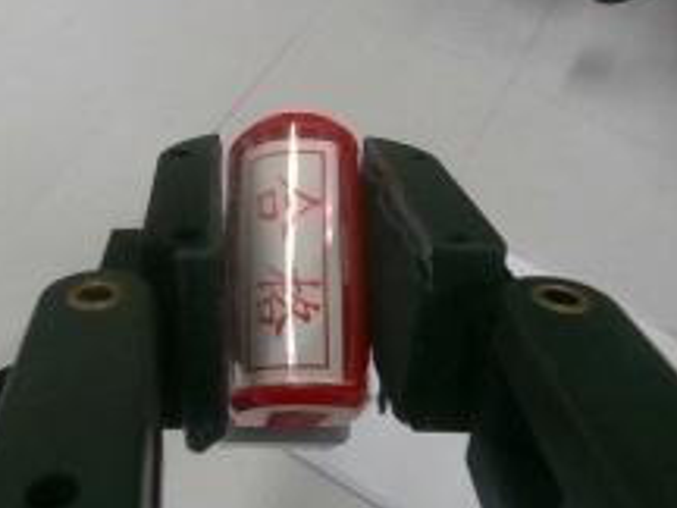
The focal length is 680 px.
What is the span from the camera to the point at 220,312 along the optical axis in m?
0.087

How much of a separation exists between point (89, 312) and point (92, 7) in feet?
0.852

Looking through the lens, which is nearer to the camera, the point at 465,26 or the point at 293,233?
the point at 293,233

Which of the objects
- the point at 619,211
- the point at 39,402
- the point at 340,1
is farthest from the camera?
the point at 340,1

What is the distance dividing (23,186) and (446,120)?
0.565 ft

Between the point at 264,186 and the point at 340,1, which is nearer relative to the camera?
the point at 264,186

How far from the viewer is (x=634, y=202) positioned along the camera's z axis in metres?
0.289

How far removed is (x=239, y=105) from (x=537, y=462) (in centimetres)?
22.4

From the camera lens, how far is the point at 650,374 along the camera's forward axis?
72mm

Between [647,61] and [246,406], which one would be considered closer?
[246,406]

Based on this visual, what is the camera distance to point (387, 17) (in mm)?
322

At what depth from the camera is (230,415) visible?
95 millimetres

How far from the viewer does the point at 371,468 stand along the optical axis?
20.9 centimetres

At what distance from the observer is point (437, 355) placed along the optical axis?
0.298ft

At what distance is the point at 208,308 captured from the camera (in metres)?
0.086

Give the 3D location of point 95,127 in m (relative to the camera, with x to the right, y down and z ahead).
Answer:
(-0.096, -0.050, 0.258)

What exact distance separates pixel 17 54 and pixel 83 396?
25.4cm

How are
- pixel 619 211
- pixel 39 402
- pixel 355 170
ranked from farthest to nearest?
pixel 619 211
pixel 355 170
pixel 39 402

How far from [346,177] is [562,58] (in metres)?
0.251

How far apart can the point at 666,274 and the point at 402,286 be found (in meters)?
0.212

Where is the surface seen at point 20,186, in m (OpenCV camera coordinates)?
(-0.117, -0.025, 0.238)

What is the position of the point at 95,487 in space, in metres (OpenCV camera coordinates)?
(-0.019, 0.019, 0.052)

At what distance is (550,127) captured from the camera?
303mm
